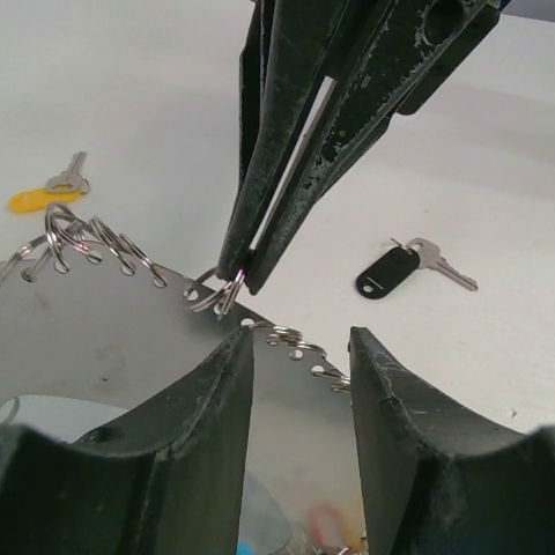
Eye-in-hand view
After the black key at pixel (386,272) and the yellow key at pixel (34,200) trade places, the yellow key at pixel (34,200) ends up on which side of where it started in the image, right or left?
Right

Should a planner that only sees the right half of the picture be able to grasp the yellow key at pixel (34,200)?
No

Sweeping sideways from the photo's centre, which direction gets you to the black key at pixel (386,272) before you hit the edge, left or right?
Right

